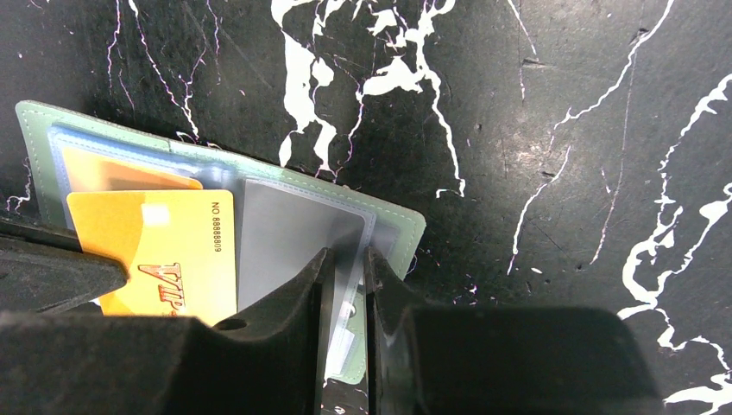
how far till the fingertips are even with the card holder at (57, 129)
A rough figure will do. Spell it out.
thirty-six millimetres
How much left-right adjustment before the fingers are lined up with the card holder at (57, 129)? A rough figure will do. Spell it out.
one hundred twelve millimetres left
